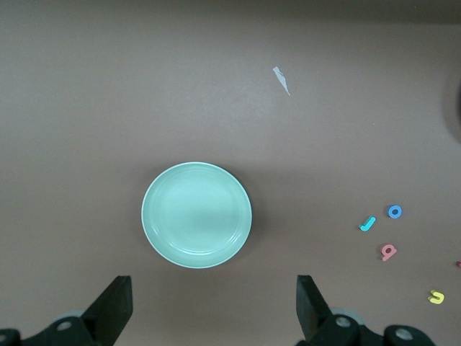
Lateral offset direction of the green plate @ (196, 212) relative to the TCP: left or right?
Left
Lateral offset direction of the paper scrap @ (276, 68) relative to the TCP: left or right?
Right
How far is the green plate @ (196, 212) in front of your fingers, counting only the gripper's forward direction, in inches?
13.9in
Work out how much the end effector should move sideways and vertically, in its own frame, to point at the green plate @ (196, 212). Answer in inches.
2.3in to the left / 1.4in down
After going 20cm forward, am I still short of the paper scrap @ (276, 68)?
Yes
